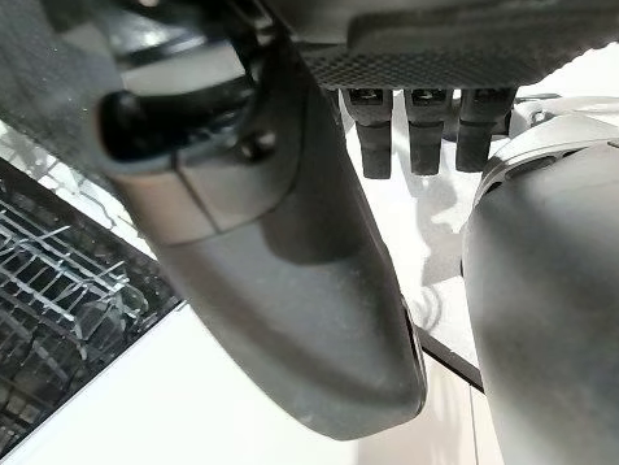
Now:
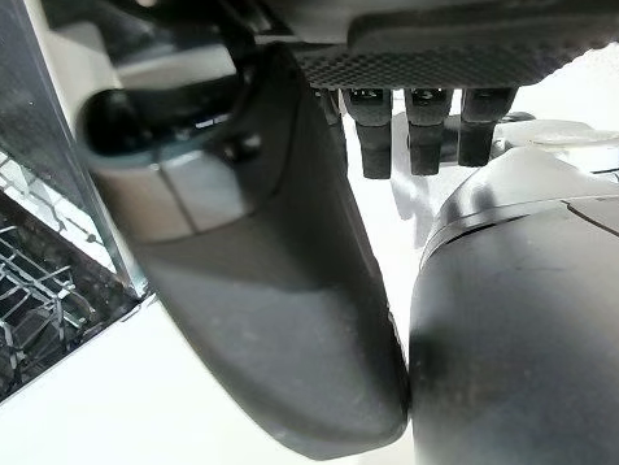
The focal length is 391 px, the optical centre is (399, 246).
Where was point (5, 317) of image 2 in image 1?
[69, 311]
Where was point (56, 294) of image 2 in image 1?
[112, 287]
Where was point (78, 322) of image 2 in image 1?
[134, 313]
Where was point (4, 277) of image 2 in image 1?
[62, 274]
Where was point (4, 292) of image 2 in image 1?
[64, 288]
